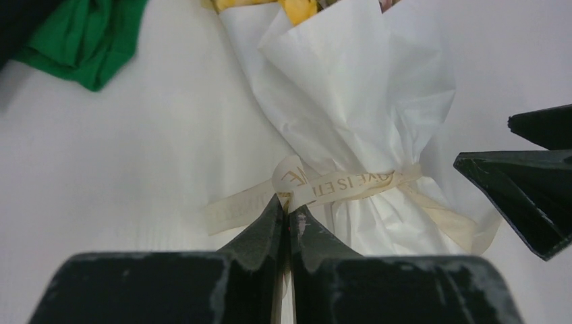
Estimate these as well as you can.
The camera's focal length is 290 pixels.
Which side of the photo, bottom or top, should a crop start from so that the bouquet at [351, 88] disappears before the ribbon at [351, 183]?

top

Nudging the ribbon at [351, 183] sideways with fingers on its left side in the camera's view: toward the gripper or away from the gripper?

away from the gripper

